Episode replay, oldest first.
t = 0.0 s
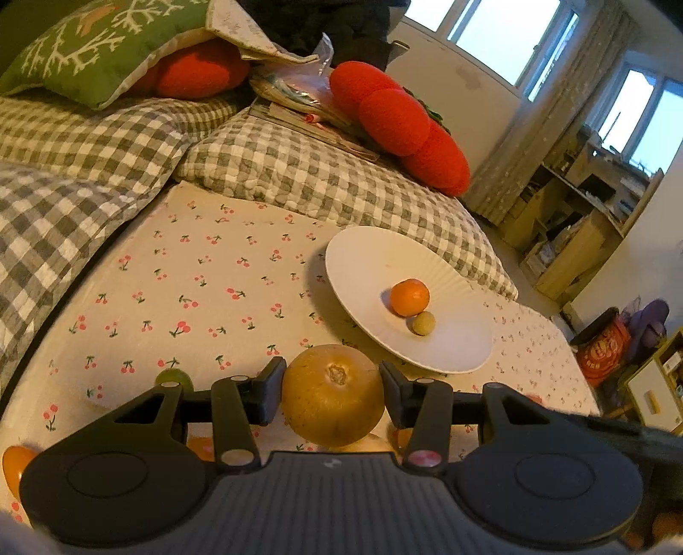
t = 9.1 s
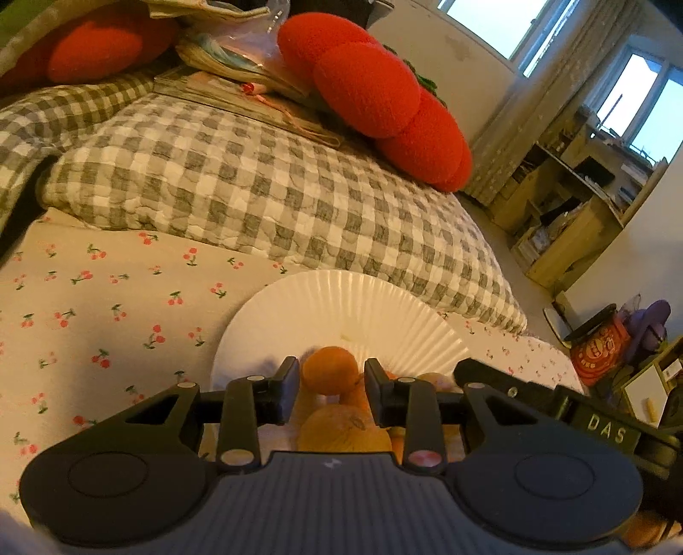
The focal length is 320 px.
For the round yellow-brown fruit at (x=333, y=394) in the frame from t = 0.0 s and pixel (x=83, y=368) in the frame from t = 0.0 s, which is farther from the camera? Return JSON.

{"result": "pixel (x=83, y=368) in the frame from t = 0.0 s"}

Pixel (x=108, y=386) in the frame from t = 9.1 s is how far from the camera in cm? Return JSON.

{"result_cm": 15.1}

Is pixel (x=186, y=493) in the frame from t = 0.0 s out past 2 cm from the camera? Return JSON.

{"result": true}

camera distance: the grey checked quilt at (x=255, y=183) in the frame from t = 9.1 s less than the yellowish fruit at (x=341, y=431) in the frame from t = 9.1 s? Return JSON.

{"result": false}

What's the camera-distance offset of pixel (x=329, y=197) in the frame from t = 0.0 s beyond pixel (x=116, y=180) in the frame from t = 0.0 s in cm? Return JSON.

{"result_cm": 15.1}

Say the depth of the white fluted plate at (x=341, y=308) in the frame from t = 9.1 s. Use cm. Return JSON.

{"result_cm": 23.7}

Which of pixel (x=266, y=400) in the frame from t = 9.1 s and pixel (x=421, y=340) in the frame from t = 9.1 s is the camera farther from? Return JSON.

{"result": "pixel (x=421, y=340) in the frame from t = 9.1 s"}

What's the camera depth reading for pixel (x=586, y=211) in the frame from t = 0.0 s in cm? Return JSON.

{"result_cm": 148.7}

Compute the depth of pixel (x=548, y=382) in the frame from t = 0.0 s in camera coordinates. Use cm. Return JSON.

{"result_cm": 40.6}

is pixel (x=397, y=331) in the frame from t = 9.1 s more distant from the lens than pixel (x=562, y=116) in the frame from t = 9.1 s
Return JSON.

{"result": false}

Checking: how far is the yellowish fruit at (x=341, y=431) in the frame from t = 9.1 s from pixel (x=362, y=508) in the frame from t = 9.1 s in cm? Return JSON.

{"result_cm": 10.4}

